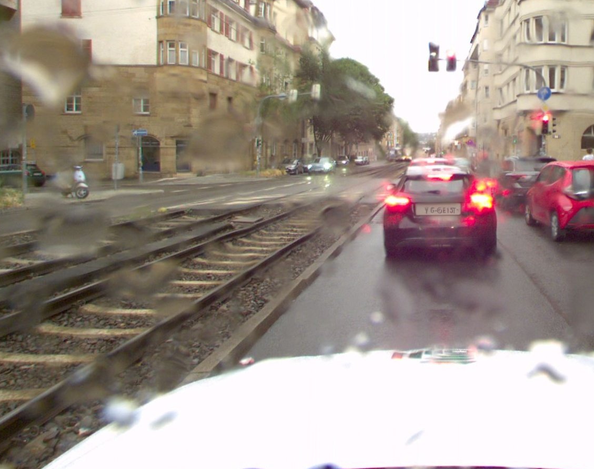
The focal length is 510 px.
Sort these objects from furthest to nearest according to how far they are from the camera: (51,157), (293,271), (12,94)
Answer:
(12,94)
(51,157)
(293,271)

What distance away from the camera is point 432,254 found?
293 inches

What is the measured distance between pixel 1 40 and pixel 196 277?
1621 inches

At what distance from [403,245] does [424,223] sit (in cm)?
44

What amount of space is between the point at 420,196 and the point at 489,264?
1.42 m

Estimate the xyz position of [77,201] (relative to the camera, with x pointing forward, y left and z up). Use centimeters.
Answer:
(1907, 684, 122)

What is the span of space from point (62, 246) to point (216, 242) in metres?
2.75

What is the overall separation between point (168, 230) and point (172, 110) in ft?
89.1

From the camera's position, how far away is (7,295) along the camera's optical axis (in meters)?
6.66

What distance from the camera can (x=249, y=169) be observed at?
160 ft

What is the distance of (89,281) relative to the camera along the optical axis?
775 cm

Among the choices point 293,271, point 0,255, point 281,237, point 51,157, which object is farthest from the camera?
point 51,157

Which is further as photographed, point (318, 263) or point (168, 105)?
point (168, 105)

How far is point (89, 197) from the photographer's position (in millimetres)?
20577

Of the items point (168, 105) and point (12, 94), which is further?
point (12, 94)

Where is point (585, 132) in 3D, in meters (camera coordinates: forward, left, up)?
(34.06, -21.58, 7.26)

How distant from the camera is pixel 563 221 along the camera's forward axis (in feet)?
26.9

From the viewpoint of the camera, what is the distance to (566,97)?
29.7 m

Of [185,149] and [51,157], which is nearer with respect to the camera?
[51,157]

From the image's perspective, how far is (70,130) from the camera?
128ft

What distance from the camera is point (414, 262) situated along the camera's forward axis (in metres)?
7.58

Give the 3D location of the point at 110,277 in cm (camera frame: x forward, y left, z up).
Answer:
(795, 238, -51)

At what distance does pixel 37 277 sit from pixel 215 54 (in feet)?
116
